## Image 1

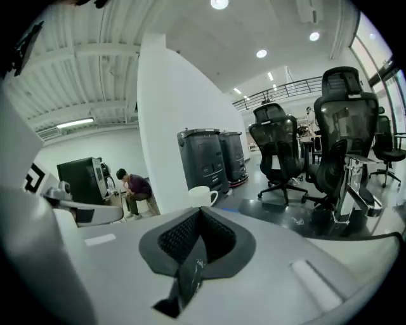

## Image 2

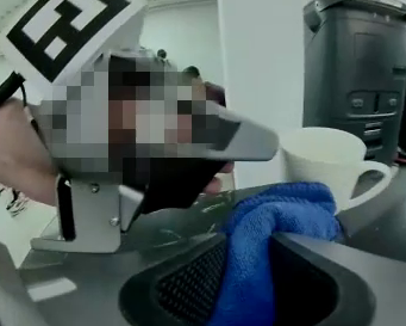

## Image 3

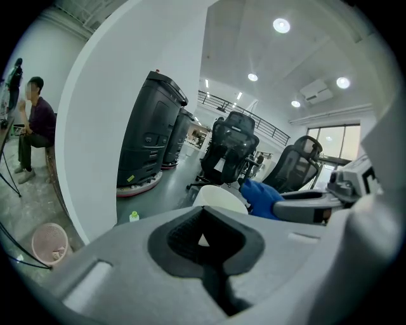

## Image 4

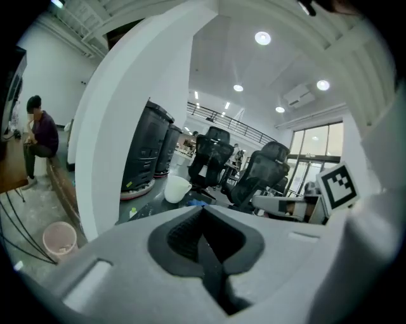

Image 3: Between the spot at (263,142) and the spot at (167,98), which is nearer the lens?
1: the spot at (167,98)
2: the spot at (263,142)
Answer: 1
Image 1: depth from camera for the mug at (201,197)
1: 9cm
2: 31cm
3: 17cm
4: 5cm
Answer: 2
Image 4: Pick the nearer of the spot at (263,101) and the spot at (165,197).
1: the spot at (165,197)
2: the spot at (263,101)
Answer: 1
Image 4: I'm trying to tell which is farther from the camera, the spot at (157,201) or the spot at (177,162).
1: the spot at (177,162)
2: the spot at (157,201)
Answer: 1
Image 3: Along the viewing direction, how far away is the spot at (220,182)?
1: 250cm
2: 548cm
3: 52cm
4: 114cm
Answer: 4
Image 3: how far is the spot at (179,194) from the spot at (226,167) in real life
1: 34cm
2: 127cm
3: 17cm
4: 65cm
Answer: 4
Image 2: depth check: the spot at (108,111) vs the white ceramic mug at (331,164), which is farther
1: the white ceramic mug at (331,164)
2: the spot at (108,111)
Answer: 1
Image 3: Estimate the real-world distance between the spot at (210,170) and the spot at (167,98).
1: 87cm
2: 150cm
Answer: 1
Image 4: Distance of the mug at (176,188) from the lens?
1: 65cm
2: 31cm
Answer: 2
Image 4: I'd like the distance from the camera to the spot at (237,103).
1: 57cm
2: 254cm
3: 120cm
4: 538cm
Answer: 4
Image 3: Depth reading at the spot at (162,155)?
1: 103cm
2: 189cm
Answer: 1
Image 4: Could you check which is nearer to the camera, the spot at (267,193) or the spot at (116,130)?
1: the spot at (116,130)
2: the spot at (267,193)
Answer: 1
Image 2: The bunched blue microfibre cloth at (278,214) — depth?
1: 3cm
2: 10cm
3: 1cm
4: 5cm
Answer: 2
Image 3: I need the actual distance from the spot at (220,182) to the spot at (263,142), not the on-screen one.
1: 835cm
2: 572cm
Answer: 2
